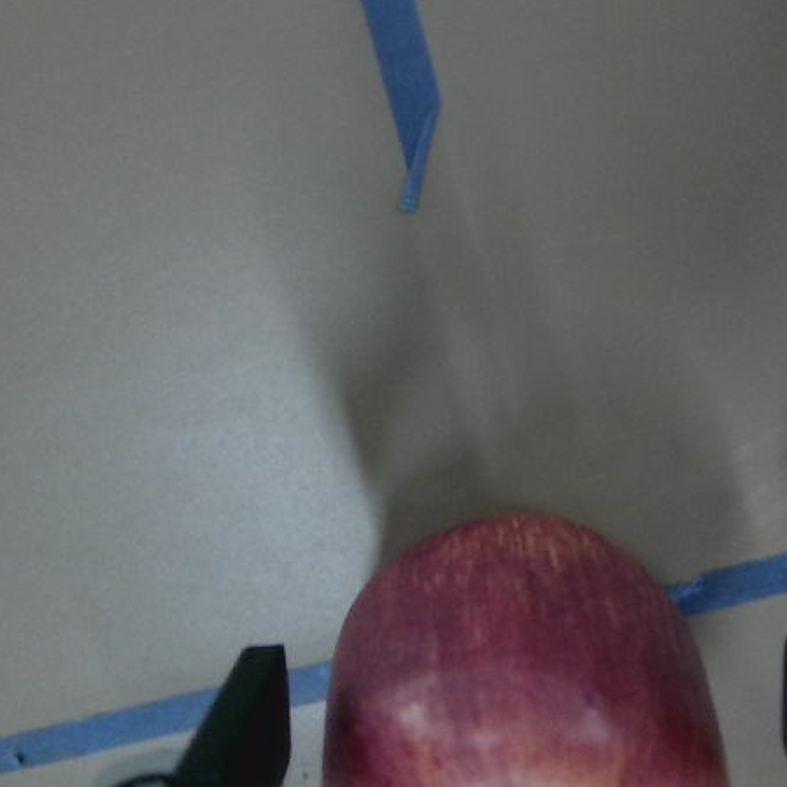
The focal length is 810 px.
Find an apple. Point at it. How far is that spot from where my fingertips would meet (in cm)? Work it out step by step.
Where the fingertips would meet: at (530, 662), depth ≈ 16.0 cm
Apple: at (523, 665), depth ≈ 12.7 cm
Forward = object depth − fingertip depth = 12.7 − 16.0 = -3.3 cm
Right of the fingertips ≈ -0.4 cm
Down from the fingertips ≈ -1.2 cm
Distance = √(forward² + right² + down²) = √((-3.3)² + (-0.4)² + (-1.2)²) = 3.5 cm
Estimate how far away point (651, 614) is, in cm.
14.3
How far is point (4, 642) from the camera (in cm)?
19.0
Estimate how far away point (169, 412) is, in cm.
17.4
